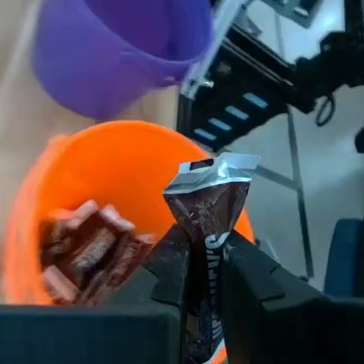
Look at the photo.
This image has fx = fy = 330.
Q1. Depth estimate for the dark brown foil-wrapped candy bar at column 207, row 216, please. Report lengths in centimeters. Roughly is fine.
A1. 9

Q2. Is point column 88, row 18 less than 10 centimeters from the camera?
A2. Nope.

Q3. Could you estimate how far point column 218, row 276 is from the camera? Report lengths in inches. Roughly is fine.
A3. 4

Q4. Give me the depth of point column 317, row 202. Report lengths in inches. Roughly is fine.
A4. 91

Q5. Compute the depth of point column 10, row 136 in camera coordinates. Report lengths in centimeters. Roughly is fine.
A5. 27

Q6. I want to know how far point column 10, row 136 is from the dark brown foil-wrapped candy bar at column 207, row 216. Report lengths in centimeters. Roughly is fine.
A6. 24

